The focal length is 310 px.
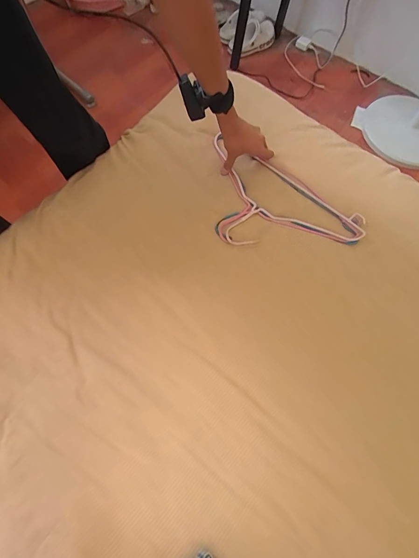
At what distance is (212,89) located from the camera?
1.589 feet

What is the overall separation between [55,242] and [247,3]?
1.185 m

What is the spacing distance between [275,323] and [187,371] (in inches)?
7.42

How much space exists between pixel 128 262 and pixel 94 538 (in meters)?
0.438

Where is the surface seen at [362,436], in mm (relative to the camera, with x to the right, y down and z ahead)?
(260, 268, 524)

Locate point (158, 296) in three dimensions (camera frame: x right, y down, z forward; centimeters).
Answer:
(-9.6, 3.4, 58.5)

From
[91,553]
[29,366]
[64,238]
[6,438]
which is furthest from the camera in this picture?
[64,238]

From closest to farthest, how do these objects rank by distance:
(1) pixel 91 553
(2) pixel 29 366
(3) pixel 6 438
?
(1) pixel 91 553 < (3) pixel 6 438 < (2) pixel 29 366

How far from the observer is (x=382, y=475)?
0.508 metres

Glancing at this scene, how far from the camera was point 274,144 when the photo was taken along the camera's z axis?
750mm

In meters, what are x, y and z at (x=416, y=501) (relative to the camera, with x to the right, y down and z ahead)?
(0.333, 0.359, 0.497)

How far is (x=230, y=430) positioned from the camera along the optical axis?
0.509 meters

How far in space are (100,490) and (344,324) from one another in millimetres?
494

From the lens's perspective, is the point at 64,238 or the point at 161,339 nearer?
the point at 161,339

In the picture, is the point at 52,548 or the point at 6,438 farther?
the point at 6,438

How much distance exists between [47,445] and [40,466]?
2.9 cm

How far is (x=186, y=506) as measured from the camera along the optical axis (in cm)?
45.8

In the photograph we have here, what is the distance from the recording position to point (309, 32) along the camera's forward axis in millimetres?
1431

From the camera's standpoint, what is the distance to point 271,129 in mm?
766

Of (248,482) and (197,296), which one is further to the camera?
(197,296)

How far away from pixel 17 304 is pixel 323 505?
61.8 centimetres

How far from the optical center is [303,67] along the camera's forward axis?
141.5cm

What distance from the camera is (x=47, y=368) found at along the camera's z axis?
1.737 ft
